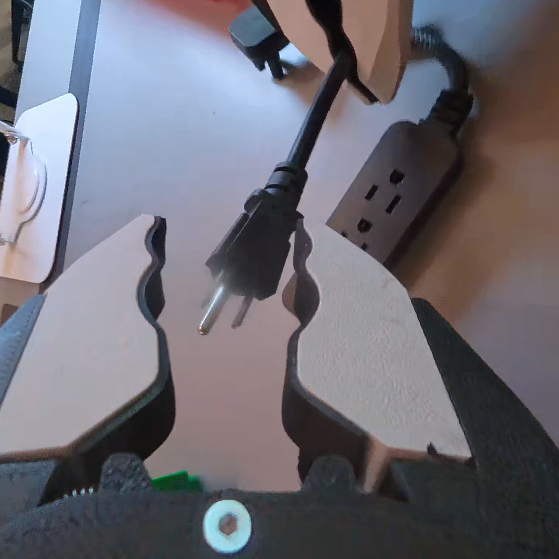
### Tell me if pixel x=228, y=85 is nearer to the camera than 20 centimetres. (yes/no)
No

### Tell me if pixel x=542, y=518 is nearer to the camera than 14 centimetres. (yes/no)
Yes

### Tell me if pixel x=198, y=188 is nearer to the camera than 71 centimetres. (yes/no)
Yes

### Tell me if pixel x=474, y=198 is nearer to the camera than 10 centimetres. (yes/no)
No

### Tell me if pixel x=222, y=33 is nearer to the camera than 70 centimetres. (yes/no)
Yes

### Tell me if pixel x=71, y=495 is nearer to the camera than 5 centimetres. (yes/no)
No

